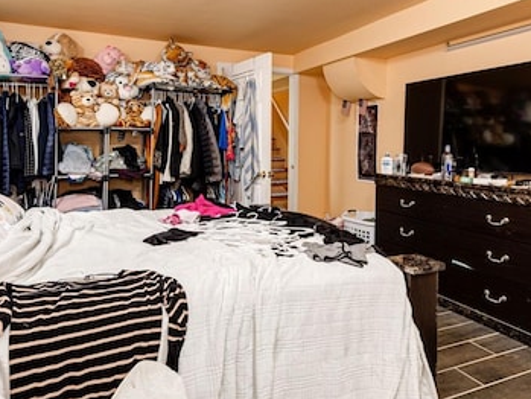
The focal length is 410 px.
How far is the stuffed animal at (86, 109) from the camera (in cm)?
365.2
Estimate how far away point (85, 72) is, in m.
3.676
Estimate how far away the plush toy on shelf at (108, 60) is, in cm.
387.3
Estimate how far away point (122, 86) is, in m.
3.781
